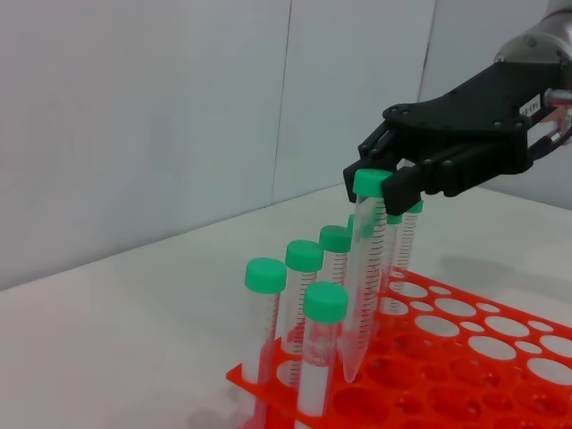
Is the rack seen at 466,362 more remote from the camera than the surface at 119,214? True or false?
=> false
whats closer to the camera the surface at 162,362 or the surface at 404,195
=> the surface at 404,195
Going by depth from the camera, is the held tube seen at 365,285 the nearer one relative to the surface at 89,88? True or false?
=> true
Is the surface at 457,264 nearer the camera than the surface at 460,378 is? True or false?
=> false
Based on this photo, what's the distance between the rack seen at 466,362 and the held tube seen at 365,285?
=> approximately 8.2cm
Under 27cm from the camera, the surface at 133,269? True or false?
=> false
